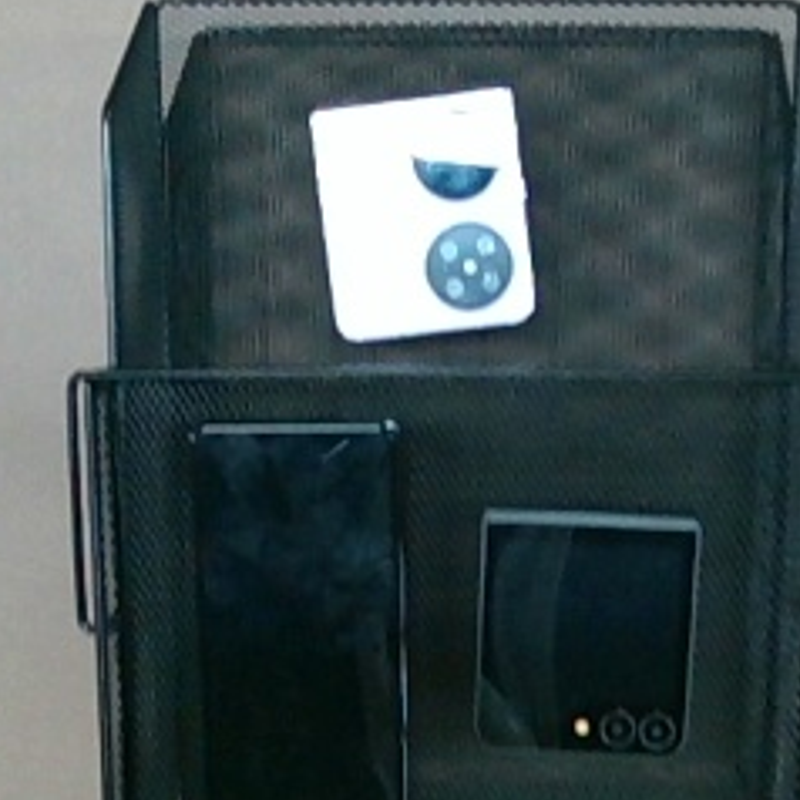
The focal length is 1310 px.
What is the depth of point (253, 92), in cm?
55.1
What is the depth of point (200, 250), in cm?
55.8
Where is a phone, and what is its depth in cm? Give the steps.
Pixel: (297, 522)
Edge pixels: (201, 647), (403, 642)
Apparent size = sqrt((403 - 201)^2 + (647 - 642)^2) = 202 px
Real size: about 6.9 cm
Depth = focal length * real size / apparent size = 1310 * 6.9 / 202 = 44.7 cm
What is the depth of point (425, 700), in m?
0.46
